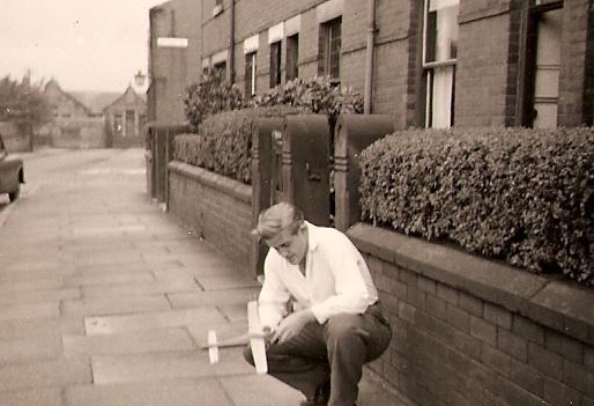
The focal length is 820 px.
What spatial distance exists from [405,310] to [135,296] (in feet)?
13.1

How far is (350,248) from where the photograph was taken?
4.45 meters

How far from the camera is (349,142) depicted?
6.06m

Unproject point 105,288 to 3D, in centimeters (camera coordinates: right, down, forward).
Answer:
(-203, 91, 873)

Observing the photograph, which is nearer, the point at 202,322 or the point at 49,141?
the point at 202,322

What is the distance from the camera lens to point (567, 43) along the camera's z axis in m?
6.46

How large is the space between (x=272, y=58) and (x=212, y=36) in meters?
5.79

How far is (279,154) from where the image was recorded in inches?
329

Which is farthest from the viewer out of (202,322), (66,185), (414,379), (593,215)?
(66,185)

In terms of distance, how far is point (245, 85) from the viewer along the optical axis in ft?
57.5

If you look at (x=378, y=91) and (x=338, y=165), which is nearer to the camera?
(x=338, y=165)

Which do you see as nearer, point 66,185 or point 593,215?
point 593,215

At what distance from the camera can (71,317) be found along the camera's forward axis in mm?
7393

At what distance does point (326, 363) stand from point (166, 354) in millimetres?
1887

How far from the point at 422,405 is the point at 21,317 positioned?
4.16 m

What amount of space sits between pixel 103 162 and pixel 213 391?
39.6 metres

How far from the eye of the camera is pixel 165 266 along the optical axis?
10115 millimetres

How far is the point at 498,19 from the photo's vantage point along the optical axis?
7555mm

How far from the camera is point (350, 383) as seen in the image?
4.36 meters

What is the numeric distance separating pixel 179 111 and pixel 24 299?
2512 centimetres

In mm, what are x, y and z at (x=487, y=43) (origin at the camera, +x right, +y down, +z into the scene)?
(1770, -1485, 7716)

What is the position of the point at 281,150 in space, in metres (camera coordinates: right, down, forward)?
(-0.15, -0.52, 8.18)

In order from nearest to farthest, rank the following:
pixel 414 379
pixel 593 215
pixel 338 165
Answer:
pixel 593 215, pixel 414 379, pixel 338 165
